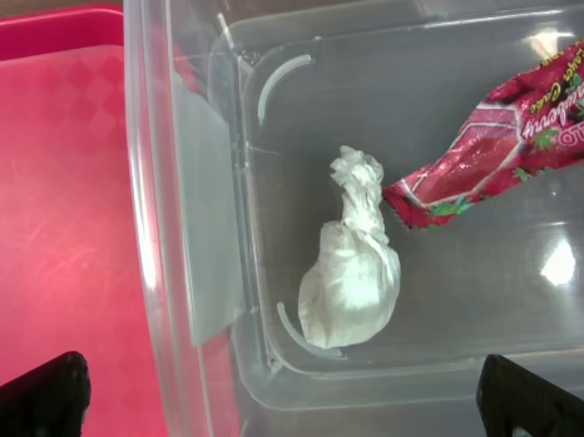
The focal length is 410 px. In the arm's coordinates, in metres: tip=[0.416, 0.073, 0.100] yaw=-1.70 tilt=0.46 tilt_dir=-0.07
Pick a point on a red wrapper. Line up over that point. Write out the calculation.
Red wrapper: at (531, 119)
Spot straight below the gripper: (290, 301)
Gap right in the image ~ 0.108 m
Gap up in the image ~ 0.086 m
Image right, in the arm's axes = (cos(yaw), sin(yaw)) = (cos(-1.70), sin(-1.70)) = (-0.129, -0.992)
Image up, in the arm's axes = (-sin(yaw), cos(yaw)) = (0.992, -0.129)
Move = gap right * image right + gap up * image up = 0.108 * (-0.129, -0.992) + 0.086 * (0.992, -0.129) = (0.071, -0.118) m
Goal = tip + move = (0.416, 0.073) + (0.071, -0.118) = (0.487, -0.045) m
Length of the move = sqrt(0.071**2 + (-0.118)**2) = 0.138 m
Already lined up (within 0.02 m)? 0.138 >= 0.02, so no
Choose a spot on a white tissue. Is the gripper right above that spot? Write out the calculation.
White tissue: at (350, 268)
Spot straight below the gripper: (290, 301)
Gap right in the image ~ 0.024 m
Gap up in the image ~ 0.020 m
Image right, in the arm's axes = (cos(yaw), sin(yaw)) = (cos(-1.70), sin(-1.70)) = (-0.129, -0.992)
Image up, in the arm's axes = (-sin(yaw), cos(yaw)) = (0.992, -0.129)
Move = gap right * image right + gap up * image up = 0.024 * (-0.129, -0.992) + 0.020 * (0.992, -0.129) = (0.017, -0.026) m
Goal = tip + move = (0.416, 0.073) + (0.017, -0.026) = (0.433, 0.047) m
Length of the move = sqrt(0.017**2 + (-0.026)**2) = 0.031 m
Lined up (within 0.02 m)? 0.031 >= 0.02, so no
